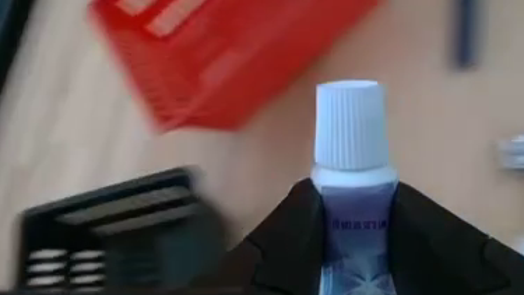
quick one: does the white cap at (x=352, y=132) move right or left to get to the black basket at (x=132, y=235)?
Left.

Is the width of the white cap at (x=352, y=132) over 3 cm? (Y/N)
N.

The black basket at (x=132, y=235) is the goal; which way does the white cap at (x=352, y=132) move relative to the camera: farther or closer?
Farther.

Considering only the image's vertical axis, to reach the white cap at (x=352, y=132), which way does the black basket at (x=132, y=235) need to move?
Up.

